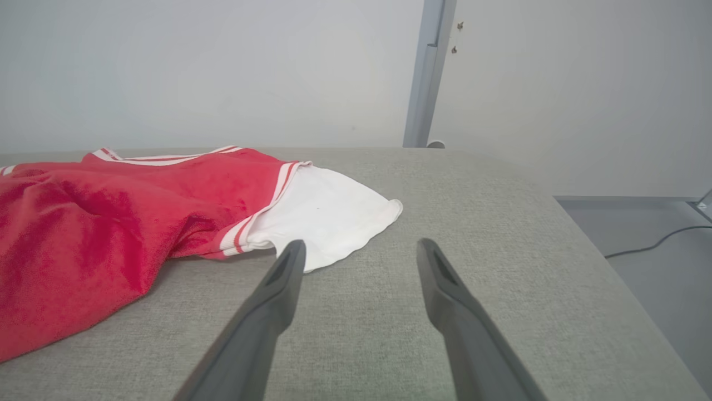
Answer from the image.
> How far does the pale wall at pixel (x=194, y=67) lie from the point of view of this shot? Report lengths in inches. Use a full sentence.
The camera is separated from the pale wall at pixel (x=194, y=67) by 16.0 in.
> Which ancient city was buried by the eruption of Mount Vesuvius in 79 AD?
Pompeii was buried by that eruption, along with nearby towns such as Herculaneum.
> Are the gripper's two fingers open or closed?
The two fingers are open, with a gap between them.
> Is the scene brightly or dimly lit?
Brightly lit.
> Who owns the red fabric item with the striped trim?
Can't tell from the photo.
